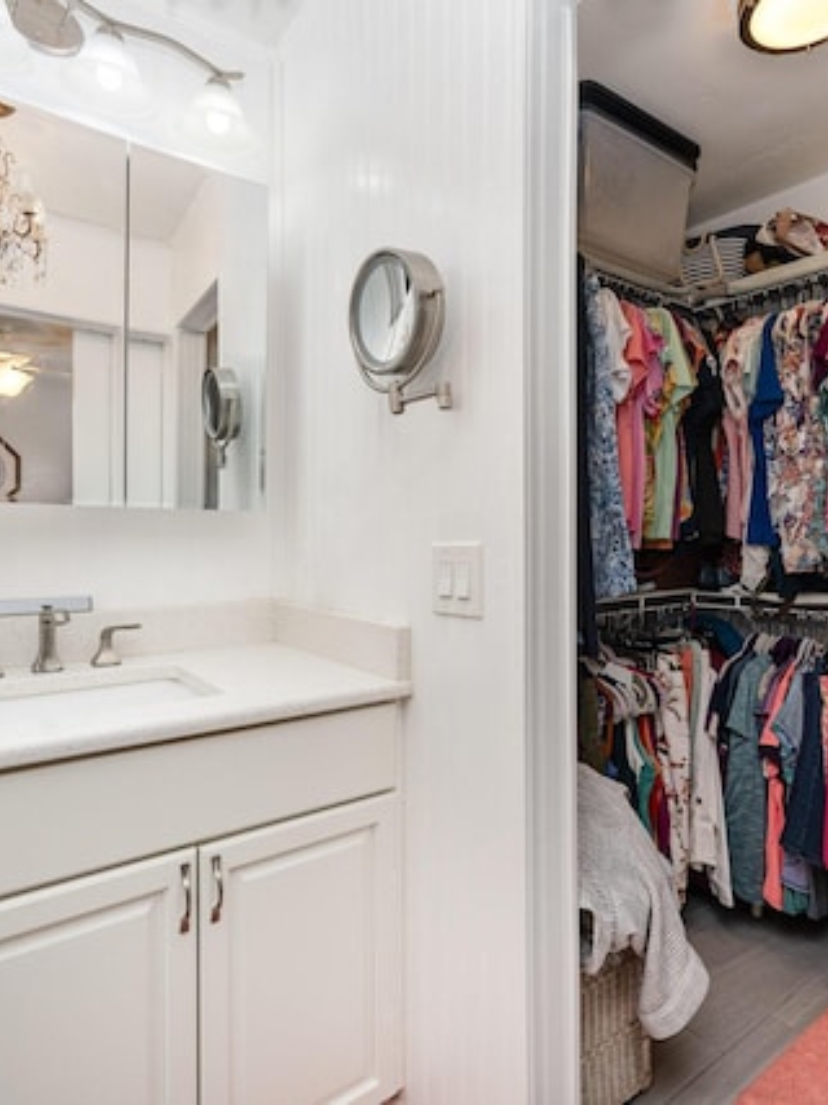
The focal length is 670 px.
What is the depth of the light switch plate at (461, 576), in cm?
119.2
